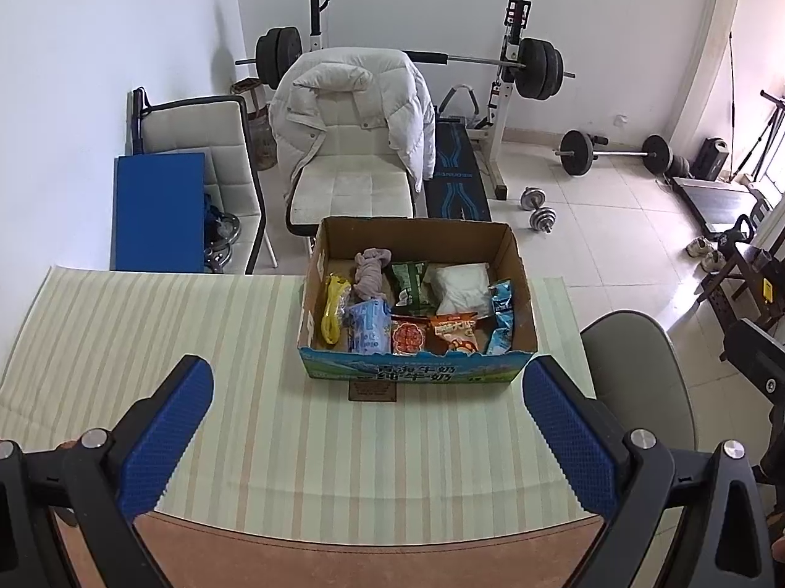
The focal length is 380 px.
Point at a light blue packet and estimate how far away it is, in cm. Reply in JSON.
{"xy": [368, 327], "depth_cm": 54.2}
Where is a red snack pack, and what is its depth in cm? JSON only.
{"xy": [408, 337], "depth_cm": 56.3}
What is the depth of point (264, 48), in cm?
149.3
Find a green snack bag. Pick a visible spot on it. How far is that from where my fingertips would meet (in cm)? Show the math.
Where the fingertips would meet: at (364, 347), depth ≈ 13.1 cm
Green snack bag: at (411, 287), depth ≈ 60.3 cm
Ahead = object depth - fingertip depth = 60.3 - 13.1 = 47.2 cm
Right of the fingertips ≈ 7.5 cm
Down from the fingertips ≈ 2.7 cm
Total distance = sqrt(ahead^2 + right^2 + down^2) = sqrt(47.2^2 + 7.5^2 + 2.7^2) = 47.9 cm
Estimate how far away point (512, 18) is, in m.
1.447
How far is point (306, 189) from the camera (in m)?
1.314
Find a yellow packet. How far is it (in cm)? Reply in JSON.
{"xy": [334, 315], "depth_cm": 57.3}
